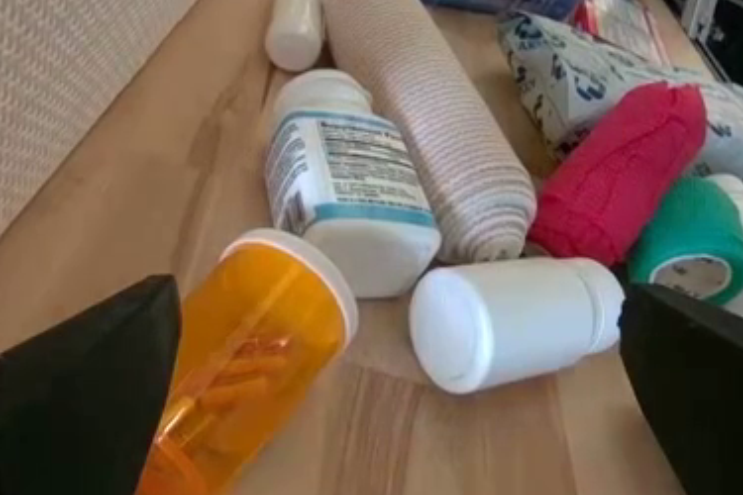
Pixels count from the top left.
**Question:** How long does the small white pill bottle at [343, 183] measure from end to end? (in meters) Number only.
**Answer:** 0.090

**Question:** Width of the small white pill bottle at [343, 183] greater than 0.1 m? Yes or no?
**Answer:** no

